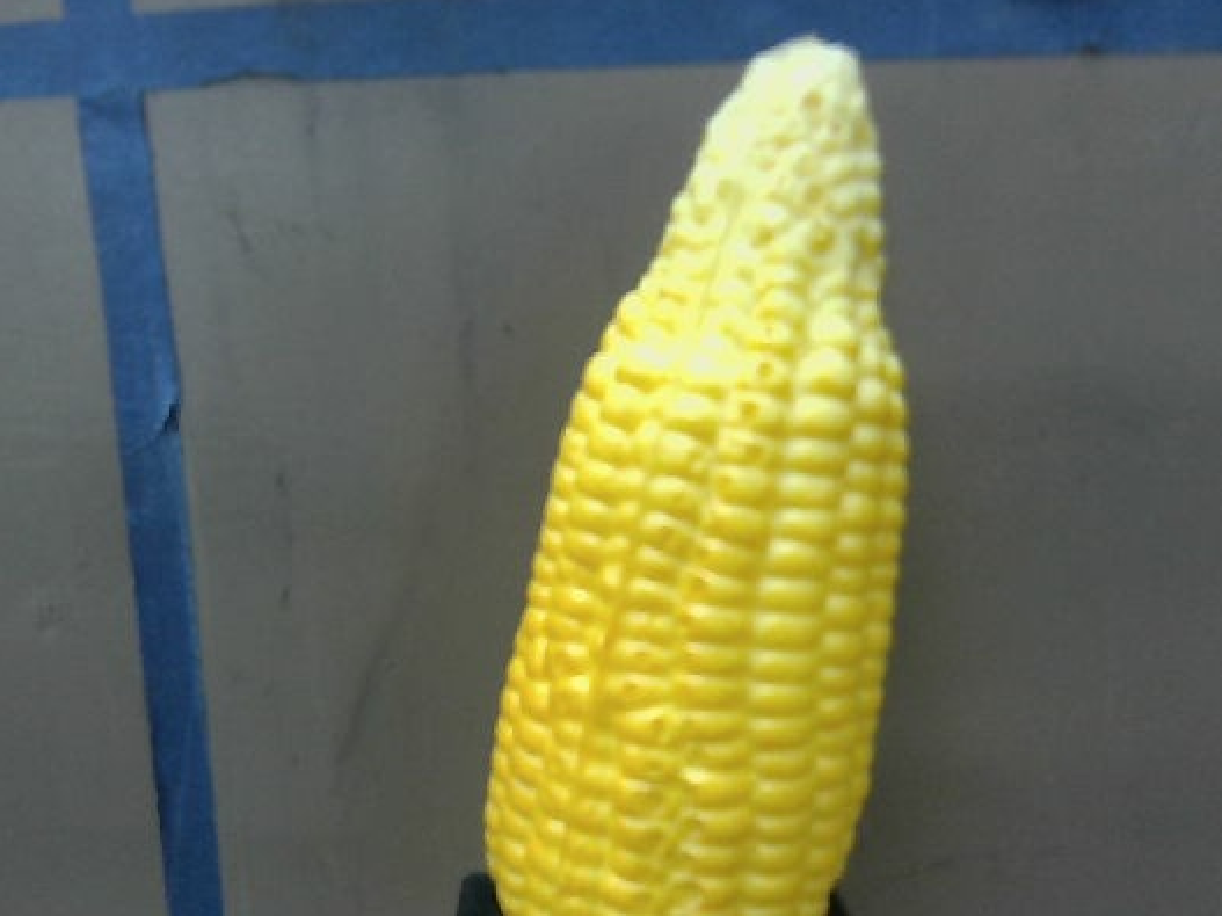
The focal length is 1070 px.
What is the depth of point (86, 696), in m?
0.172
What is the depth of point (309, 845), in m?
0.173
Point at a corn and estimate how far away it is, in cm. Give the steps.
Location: (694, 696)
Edge pixels: (536, 552), (892, 604)
Size in the image = sqrt((892 - 536)^2 + (604 - 552)^2) = 360 px
True size ≈ 4.0 cm
Depth = focal length * true size / size in the image = 1070 * 4.0 / 360 = 11.9 cm
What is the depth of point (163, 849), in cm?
17.7
